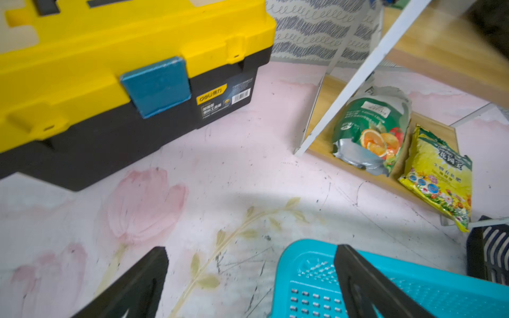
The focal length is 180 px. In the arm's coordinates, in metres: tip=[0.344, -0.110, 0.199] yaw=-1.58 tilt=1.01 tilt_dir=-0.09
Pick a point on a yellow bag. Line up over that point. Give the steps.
Yellow bag: pixel (438, 176)
Spot straight below the gripper: (236, 263)
Gap right in the picture ≈ 0.320 m
Gap up in the picture ≈ 0.113 m
Picture right, in the arm's axes = (cos(yaw), sin(yaw)) = (cos(-1.58), sin(-1.58)) = (-0.009, -1.000)
Picture up, in the arm's axes = (-sin(yaw), cos(yaw)) = (1.000, -0.009)
Move = gap right · picture right + gap up · picture up = 0.320 · (-0.009, -1.000) + 0.113 · (1.000, -0.009) = (0.110, -0.321) m
Target = tip + move = (0.344, -0.110) + (0.110, -0.321) = (0.454, -0.431) m
Length of the move = √(0.110² + (-0.321)²) = 0.339 m
Already lined up (within 0.02 m)? 0.339 ≥ 0.02, so no
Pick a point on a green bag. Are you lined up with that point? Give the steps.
Green bag: pixel (372, 132)
Spot straight below the gripper: (236, 263)
Gap right in the picture ≈ 0.193 m
Gap up in the picture ≈ 0.157 m
Picture right, in the arm's axes = (cos(yaw), sin(yaw)) = (cos(-1.58), sin(-1.58)) = (-0.009, -1.000)
Picture up, in the arm's axes = (-sin(yaw), cos(yaw)) = (1.000, -0.009)
Move = gap right · picture right + gap up · picture up = 0.193 · (-0.009, -1.000) + 0.157 · (1.000, -0.009) = (0.155, -0.194) m
Target = tip + move = (0.344, -0.110) + (0.155, -0.194) = (0.499, -0.304) m
Length of the move = √(0.155² + (-0.194)²) = 0.248 m
Lined up (within 0.02 m)? 0.248 ≥ 0.02, so no
